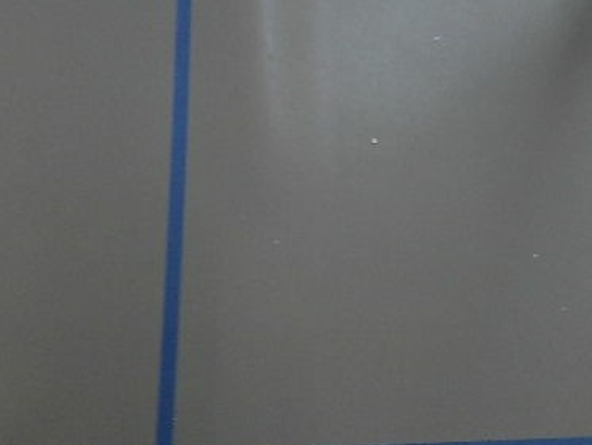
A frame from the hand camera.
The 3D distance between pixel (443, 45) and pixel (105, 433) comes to 35.9 centimeters.
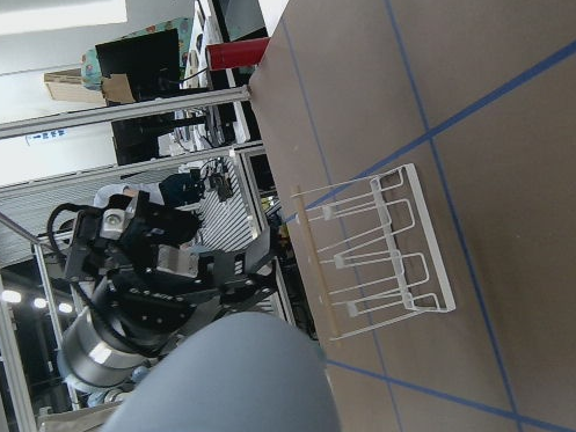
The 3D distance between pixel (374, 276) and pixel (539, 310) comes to 43.3 centimeters.
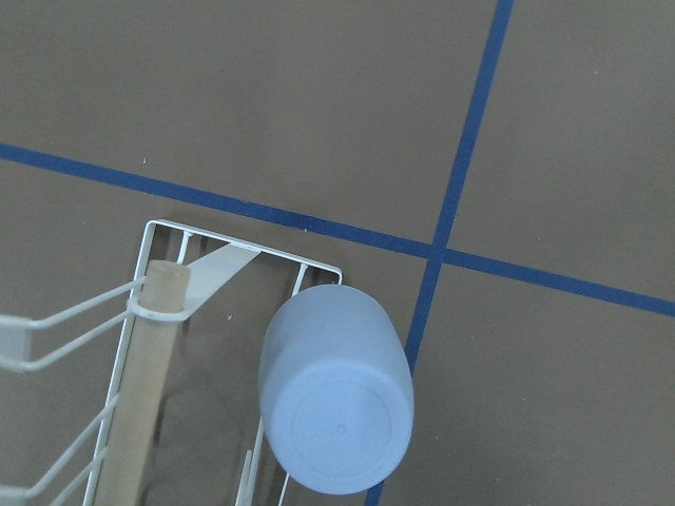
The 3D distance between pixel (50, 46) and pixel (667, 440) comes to 49.9 centimeters.
